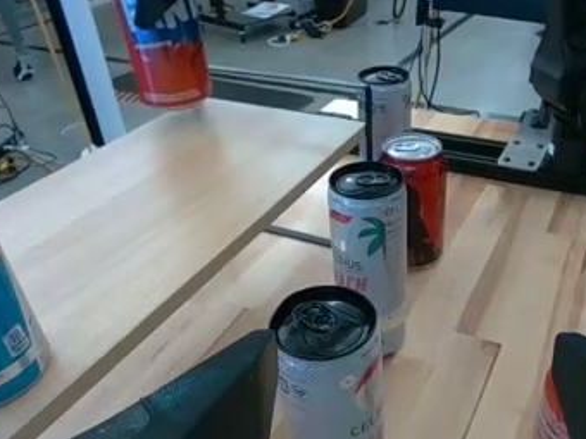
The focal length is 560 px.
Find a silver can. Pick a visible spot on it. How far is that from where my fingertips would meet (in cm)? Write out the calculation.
Where the fingertips would meet: pixel (416, 355), depth: about 11.0 cm
Silver can: pixel (366, 183), depth: about 39.6 cm
Ahead = object depth - fingertip depth = 39.6 - 11.0 = 28.6 cm
Right of the fingertips: about -0.9 cm
Down from the fingertips: about -7.2 cm
Total distance = sqrt(ahead^2 + right^2 + down^2) = sqrt(28.6^2 + (-0.9)^2 + (-7.2)^2) = 29.5 cm
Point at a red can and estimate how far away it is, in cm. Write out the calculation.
Pixel: (166, 49)
Edge pixels: (126, 40), (197, 20)
Size in pixels = sqrt((197 - 126)^2 + (40 - 20)^2) = 74 px
True size: about 6.2 cm
Distance from the camera = focal length * true size / size in pixels = 560 * 6.2 / 74 = 46.9 cm
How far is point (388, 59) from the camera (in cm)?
366.1
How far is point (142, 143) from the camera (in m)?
0.485
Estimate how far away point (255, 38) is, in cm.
417.6
